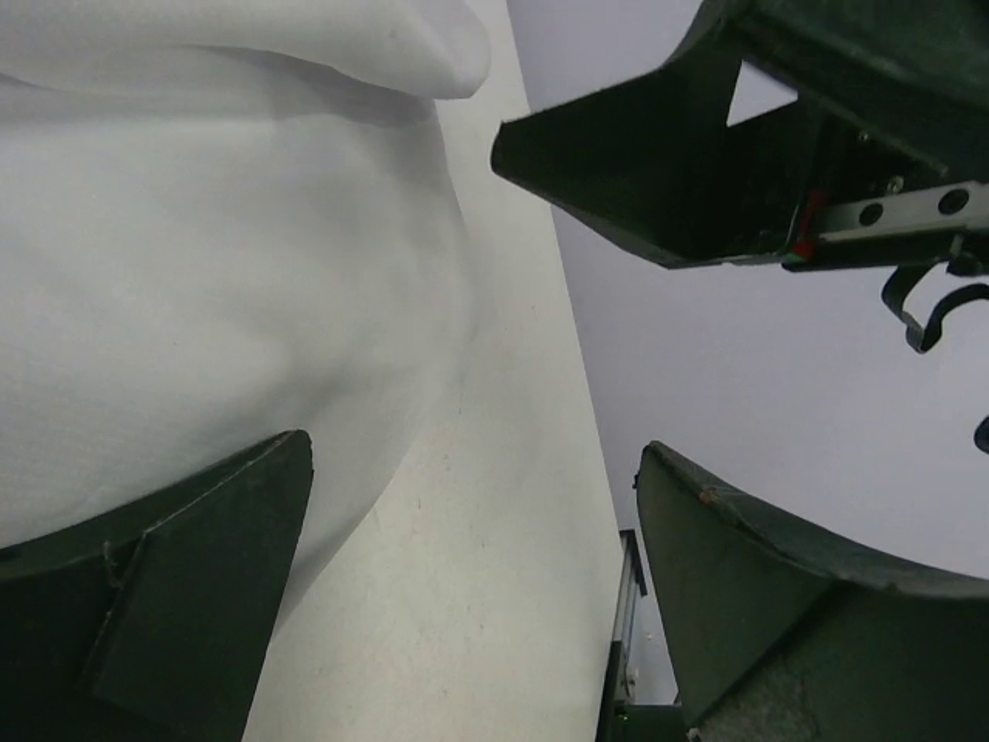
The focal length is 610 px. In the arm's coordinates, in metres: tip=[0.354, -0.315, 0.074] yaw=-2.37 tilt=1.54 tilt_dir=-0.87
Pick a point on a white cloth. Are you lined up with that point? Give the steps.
White cloth: pixel (235, 246)
Spot straight below the gripper: (272, 482)
Offset right in the image ≈ -0.038 m
Offset up in the image ≈ 0.055 m
Image right, in the arm's axes = (cos(yaw), sin(yaw)) = (cos(-2.37), sin(-2.37)) = (-0.717, -0.697)
Image up, in the arm's axes = (-sin(yaw), cos(yaw)) = (0.697, -0.717)
Move = offset right × image right + offset up × image up = -0.038 × (-0.717, -0.697) + 0.055 × (0.697, -0.717) = (0.066, -0.013) m
New position = tip + move = (0.354, -0.315) + (0.066, -0.013) = (0.420, -0.328) m
Distance to move = √(0.066² + (-0.013)²) = 0.067 m
Lined up (within 0.02 m)? 0.067 ≥ 0.02, so no
